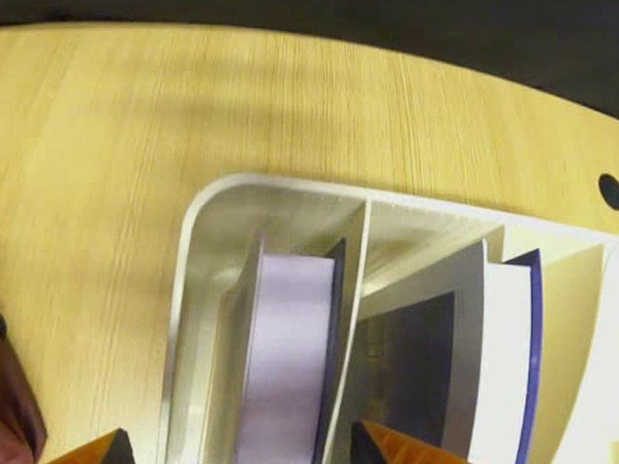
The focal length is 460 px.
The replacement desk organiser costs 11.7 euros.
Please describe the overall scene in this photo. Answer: The photo looks down on a light wood-grain surface bearing a pale, divided holder. Upright items resembling books, with pale edges and dark or blue covers, stand in its compartments. A dark area lies beyond the far edge of the surface, and orange and black gripper tips appear at the bottom.
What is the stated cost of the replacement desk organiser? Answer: 11.7 euros
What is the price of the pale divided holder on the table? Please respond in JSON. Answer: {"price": null, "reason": "The price cannot be determined from the photo."}
Determine whether pixel (485, 424) is positioned at a distance of less than 7 cm from the camera. (Y/N) Answer: N
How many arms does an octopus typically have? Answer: An octopus typically has eight arms.
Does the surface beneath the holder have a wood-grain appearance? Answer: Yes, it does.
Please tell me the depth of pixel (74, 401) as seen from the camera. Answer: 28.7 cm
Tell me the distance from the viewpoint to pixel (533, 9). Answer: 32.6 cm
Has the pale-edged book at (279, 406) got more than 20 cm of space between it and the camera? (Y/N) Answer: N
